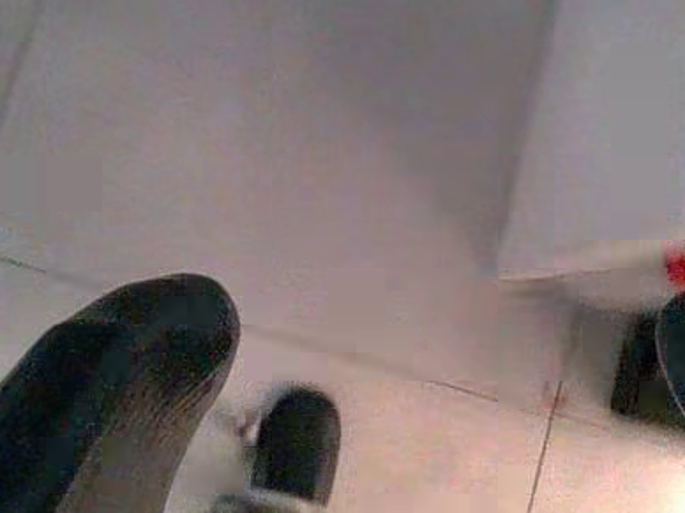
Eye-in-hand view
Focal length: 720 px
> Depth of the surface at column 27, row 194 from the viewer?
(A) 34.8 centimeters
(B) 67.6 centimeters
B
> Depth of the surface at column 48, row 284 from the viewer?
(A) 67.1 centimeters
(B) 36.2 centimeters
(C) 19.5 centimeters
A
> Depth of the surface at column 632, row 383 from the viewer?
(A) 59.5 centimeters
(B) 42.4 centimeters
A
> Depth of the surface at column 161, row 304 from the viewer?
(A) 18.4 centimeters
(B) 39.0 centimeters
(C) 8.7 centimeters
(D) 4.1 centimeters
C
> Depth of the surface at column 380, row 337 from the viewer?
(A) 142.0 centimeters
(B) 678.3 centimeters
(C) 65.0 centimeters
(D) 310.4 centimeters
C
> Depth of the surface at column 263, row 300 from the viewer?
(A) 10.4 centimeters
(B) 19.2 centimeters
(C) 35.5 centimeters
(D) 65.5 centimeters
D
